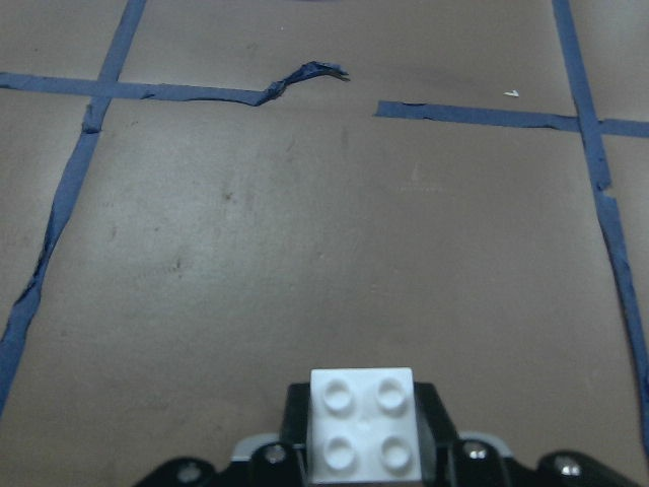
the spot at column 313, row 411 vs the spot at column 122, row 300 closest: the spot at column 313, row 411
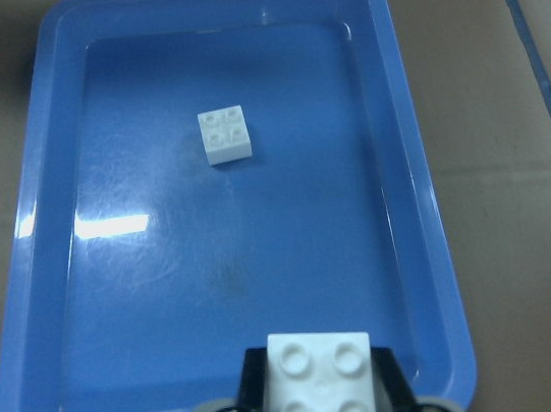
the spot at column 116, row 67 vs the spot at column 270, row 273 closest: the spot at column 270, row 273
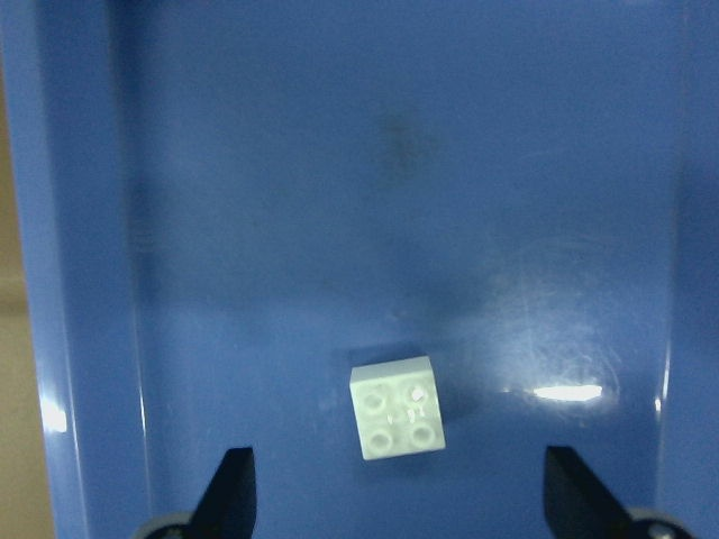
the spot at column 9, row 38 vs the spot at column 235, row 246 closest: the spot at column 9, row 38
